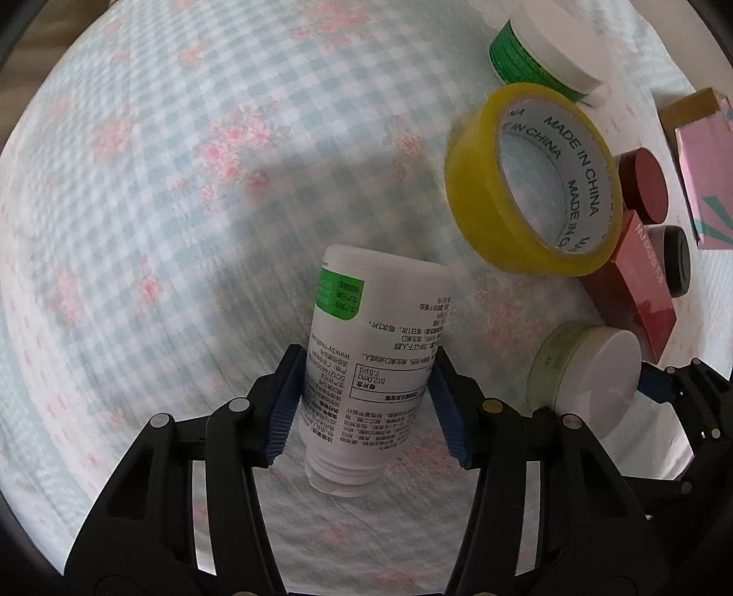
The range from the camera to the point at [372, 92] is 10.4 centimetres.
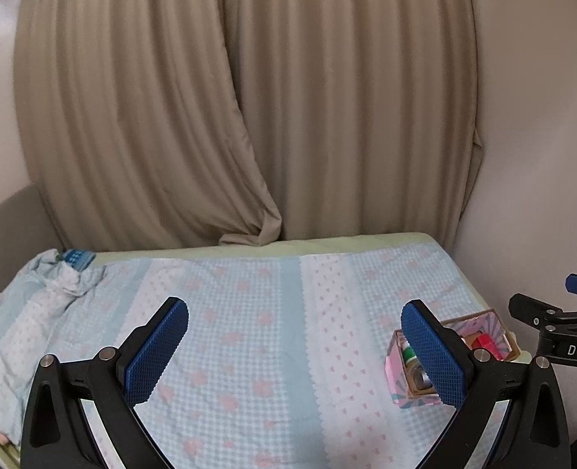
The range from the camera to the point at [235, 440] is 39.5 centimetres.
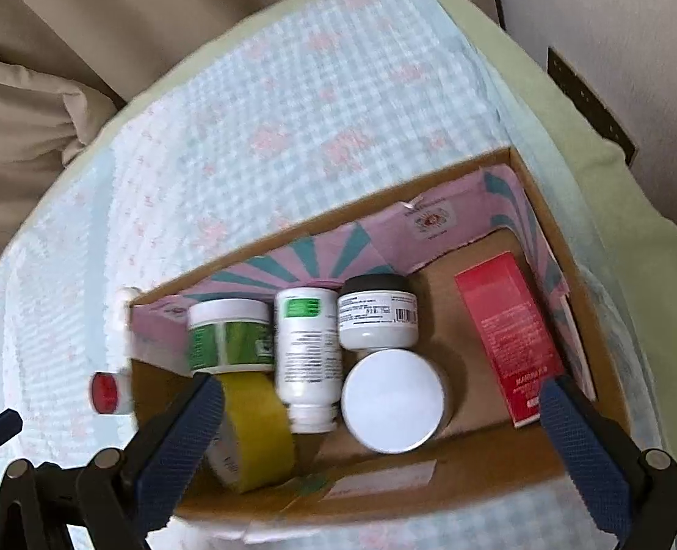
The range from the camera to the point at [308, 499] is 19.7 centimetres.
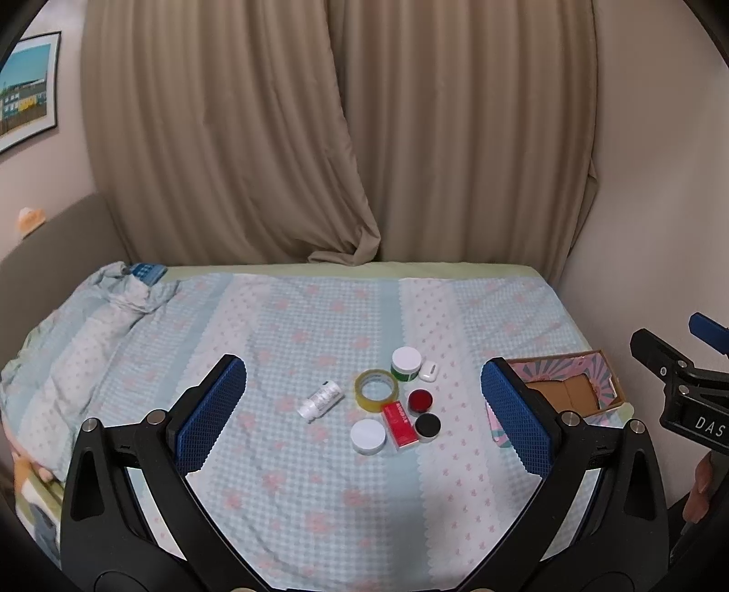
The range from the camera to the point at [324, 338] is 73.5 centimetres.
